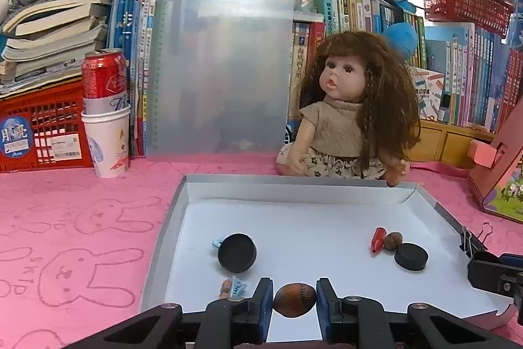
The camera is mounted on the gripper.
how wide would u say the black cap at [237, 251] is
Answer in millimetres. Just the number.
34
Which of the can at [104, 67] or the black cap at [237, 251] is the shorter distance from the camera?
black cap
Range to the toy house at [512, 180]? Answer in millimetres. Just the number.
395
